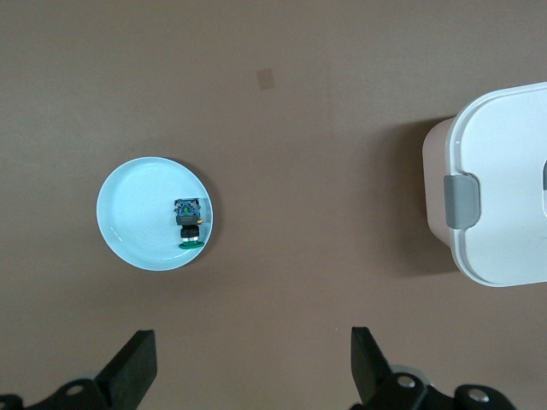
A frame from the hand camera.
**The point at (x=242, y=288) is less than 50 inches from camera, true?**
Yep.

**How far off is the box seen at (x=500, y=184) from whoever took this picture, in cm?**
Approx. 38.1 centimeters.

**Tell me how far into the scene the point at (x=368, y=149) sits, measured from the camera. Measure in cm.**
Approx. 52.5 centimeters.

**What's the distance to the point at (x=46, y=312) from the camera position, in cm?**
Approx. 57.0 centimeters.

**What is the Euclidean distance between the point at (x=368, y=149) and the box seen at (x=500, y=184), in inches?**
Approx. 7.7 inches.

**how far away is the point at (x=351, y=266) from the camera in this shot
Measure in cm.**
Approx. 55.9 centimeters.

